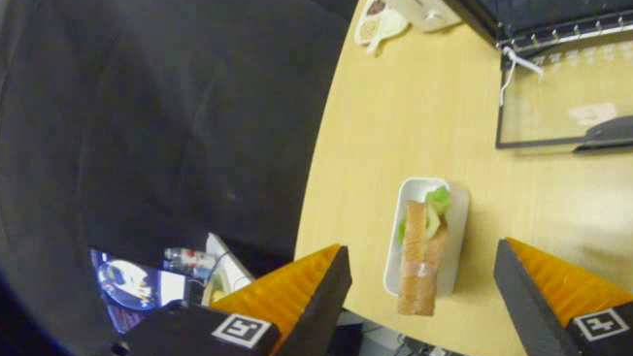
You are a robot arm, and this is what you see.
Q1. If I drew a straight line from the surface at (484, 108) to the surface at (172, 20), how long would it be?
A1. Roughly 78.6 centimeters.

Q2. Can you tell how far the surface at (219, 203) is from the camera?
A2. Estimated at 89.3 centimeters.

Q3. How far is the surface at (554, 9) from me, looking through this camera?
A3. I'd estimate 22.5 centimeters.

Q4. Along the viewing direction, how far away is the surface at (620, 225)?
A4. Somewhere near 17.6 centimeters.

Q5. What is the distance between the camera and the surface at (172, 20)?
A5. The camera is 66.4 centimeters from the surface at (172, 20).

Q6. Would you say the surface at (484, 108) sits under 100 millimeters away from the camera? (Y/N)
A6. N

